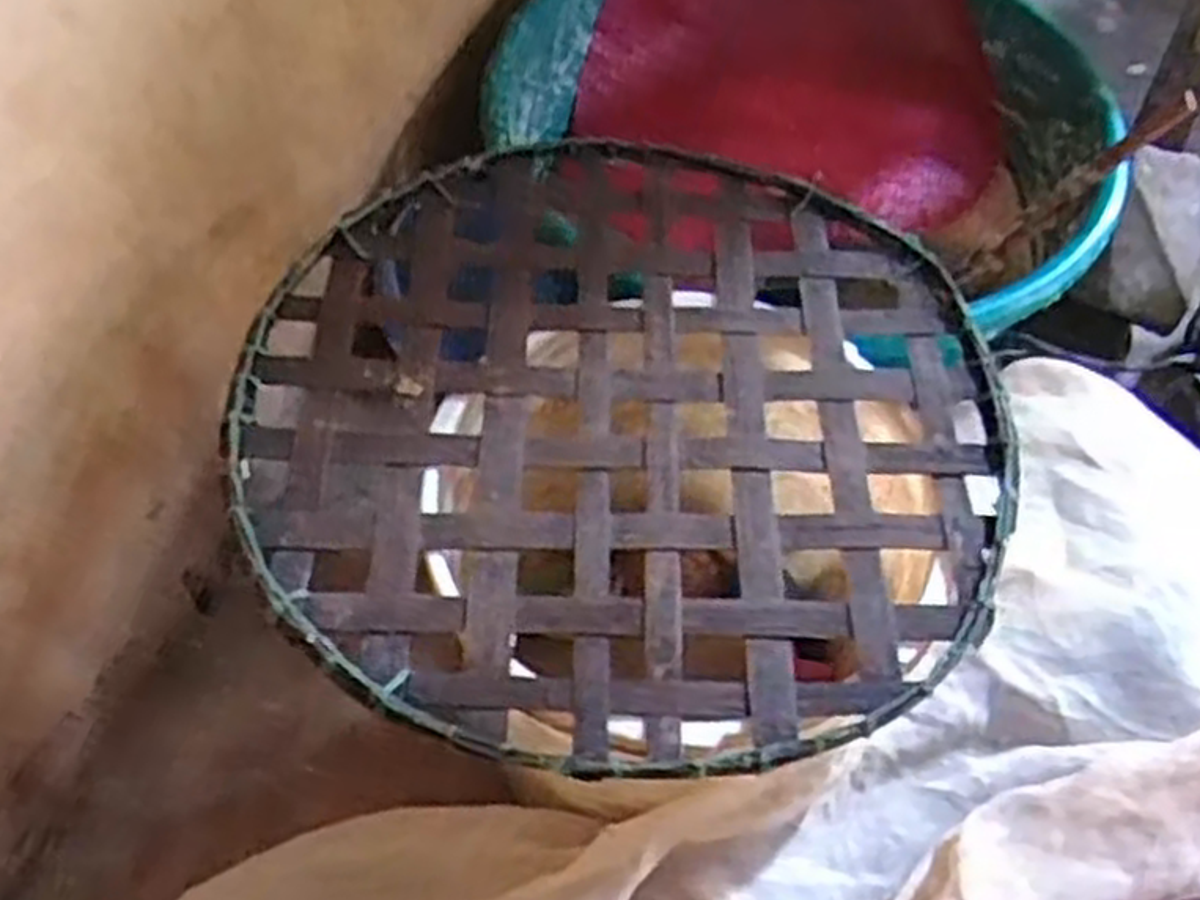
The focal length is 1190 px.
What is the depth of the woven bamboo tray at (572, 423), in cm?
55.9
